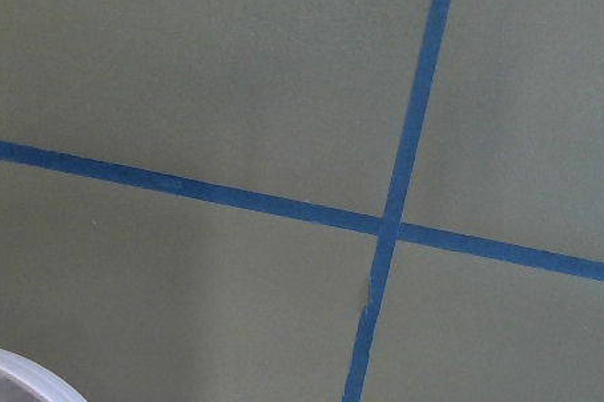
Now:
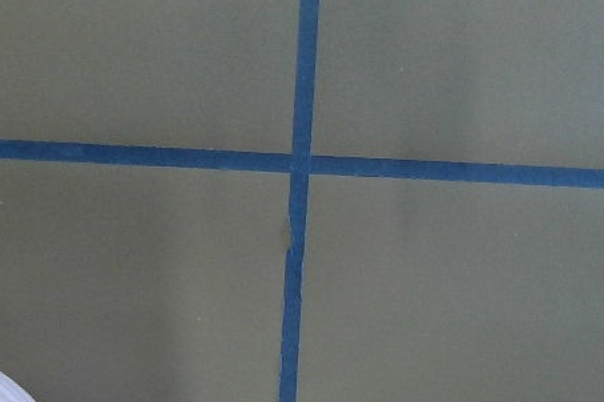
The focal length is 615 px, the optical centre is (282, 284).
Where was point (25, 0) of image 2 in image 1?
[149, 31]
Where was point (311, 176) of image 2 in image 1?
[398, 242]
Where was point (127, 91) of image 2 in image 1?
[233, 133]
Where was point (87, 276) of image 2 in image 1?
[165, 305]
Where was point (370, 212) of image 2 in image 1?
[449, 285]
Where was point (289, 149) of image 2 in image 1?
[380, 213]
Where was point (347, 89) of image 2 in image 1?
[446, 164]
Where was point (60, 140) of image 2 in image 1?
[161, 171]
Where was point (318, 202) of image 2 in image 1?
[400, 268]
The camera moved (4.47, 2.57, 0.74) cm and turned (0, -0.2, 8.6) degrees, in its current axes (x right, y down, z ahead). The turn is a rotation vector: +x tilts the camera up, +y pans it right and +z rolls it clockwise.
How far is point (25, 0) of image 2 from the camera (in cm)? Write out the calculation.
In image 1: (149, 31)
Lens distortion: small
With the camera's turn undone = (149, 31) rotated by (0, 0.2, -8.6) degrees = (115, 54)
Parallax in x = 115 − 25 = 90 px
Pixels from centre = 115 − 282 = -167 px
Depth = (focal length × move right − pixels from centre × move ahead) / parallax = (615 × 4.47 − (-167) × 0.74) / 90 = (2749.05 − (-123.58)) / 90 = 2872.63 / 90 = 31.9 cm
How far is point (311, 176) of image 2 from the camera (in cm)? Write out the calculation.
In image 1: (398, 242)
Lens distortion: small
With the camera's turn undone = (398, 242) rotated by (0, 0.2, -8.6) degrees = (393, 225)
Parallax in x = 393 − 311 = 82 px
Pixels from centre = 393 − 282 = 111 px
Depth = (focal length × move right − pixels from centre × move ahead) / parallax = (615 × 4.47 − 111 × 0.74) / 82 = (2749.05 − 82.14) / 82 = 2666.91 / 82 = 32.5 cm
